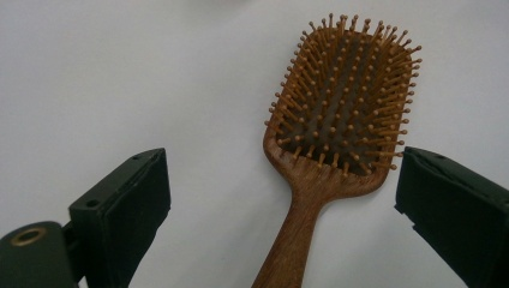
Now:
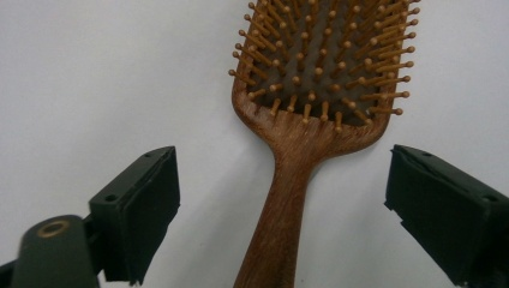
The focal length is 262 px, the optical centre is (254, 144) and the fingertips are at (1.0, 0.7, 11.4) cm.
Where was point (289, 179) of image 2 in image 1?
[303, 211]
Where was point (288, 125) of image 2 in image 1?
[306, 168]
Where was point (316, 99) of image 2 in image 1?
[329, 150]
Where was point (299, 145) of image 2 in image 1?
[313, 185]
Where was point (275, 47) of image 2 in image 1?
[301, 108]
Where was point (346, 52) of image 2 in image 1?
[354, 118]
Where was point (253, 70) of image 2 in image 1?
[283, 123]
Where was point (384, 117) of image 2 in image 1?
[383, 170]
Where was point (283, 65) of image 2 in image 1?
[306, 122]
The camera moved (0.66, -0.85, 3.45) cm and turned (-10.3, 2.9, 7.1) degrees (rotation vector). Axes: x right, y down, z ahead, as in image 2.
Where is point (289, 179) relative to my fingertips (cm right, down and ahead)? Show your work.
Match in image 1: (303, 211)
Lens distortion: small
With the camera's turn undone = (303, 211) rotated by (10.3, -2.9, -7.1) degrees = (293, 157)
Shift in y = 157 − 179 = -22 px
Pixels from centre = 157 − 144 = 13 px
Depth = (focal length × move down − pixels from centre × move ahead) / shift = (262 × (-0.85) − 13 × 3.45) / (-22) = (-222.7 − 44.85) / (-22) = -267.55 / (-22) = 12.2 cm
Right of the camera = (x − centre x) × depth / focal length = (289 − 254) × 12.2 / 262 = 1.6 cm
Down from the camera = (y − centre y) × depth / focal length = (179 − 144) × 12.2 / 262 = 1.6 cm
Offset = (right, down, depth) − fingertips = (1.6, 1.6, 12.2) − (1.0, 0.7, 11.4) = (0.6, 0.9, 0.8) cm
Is that point where the fingertips would close? maybe
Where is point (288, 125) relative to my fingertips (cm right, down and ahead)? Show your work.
Match in image 1: (306, 168)
Lens distortion: small
With the camera's turn undone = (306, 168) rotated by (10.3, -2.9, -7.1) degrees = (292, 115)
Shift in y = 115 − 125 = -10 px
Pixels from centre = 115 − 144 = -29 px
Depth = (focal length × move down − pixels from centre × move ahead) / shift = (262 × (-0.85) − (-29) × 3.45) / (-10) = (-222.7 − (-100.05)) / (-10) = -122.65 / (-10) = 12.3 cm
Right of the camera = (x − centre x) × depth / focal length = (288 − 254) × 12.3 / 262 = 1.6 cm
Down from the camera = (y − centre y) × depth / focal length = (125 − 144) × 12.3 / 262 = -0.9 cm
Offset = (right, down, depth) − fingertips = (1.6, -0.9, 12.3) − (1.0, 0.7, 11.4) = (0.6, -1.6, 0.9) cm
Is that point where the fingertips would close? maybe
